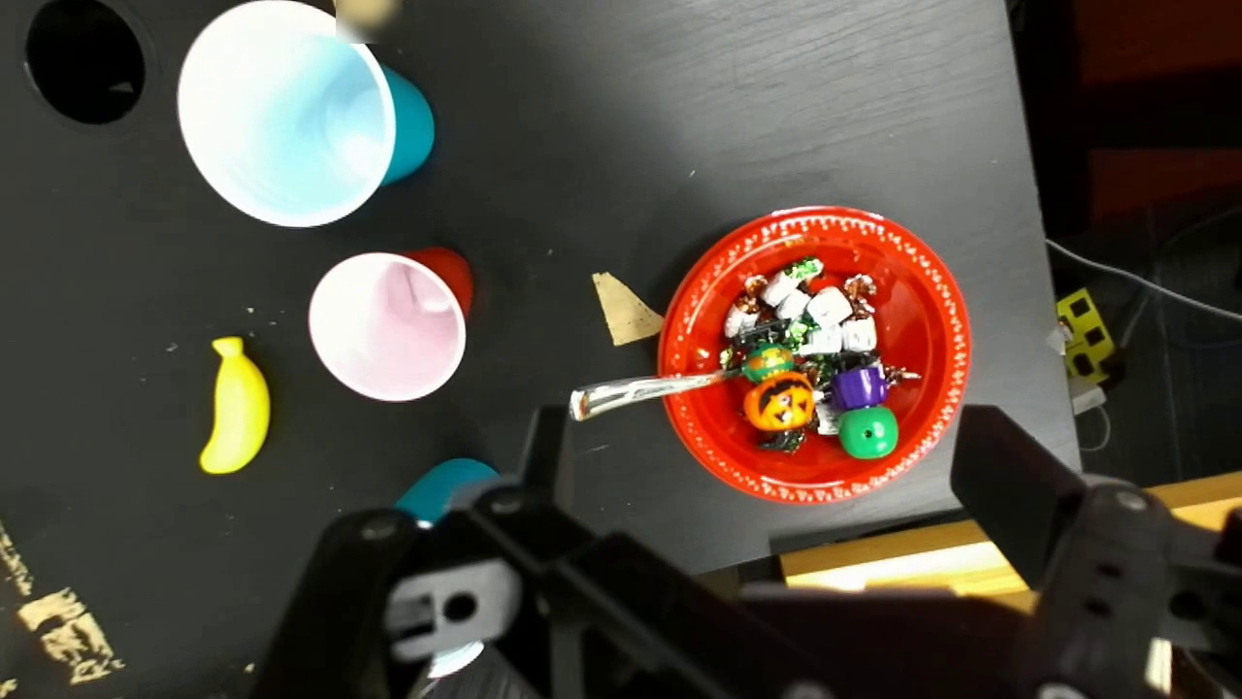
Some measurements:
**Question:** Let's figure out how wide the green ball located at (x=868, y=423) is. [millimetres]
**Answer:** That'd be about 32 mm.

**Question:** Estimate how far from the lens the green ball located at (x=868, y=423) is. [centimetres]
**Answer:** The camera is 40.9 cm from the green ball located at (x=868, y=423).

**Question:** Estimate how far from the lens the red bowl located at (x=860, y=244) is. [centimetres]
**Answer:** The red bowl located at (x=860, y=244) sits about 39.3 cm away.

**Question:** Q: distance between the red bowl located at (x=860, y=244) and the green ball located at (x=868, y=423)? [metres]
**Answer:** Approximately 0.103 m.

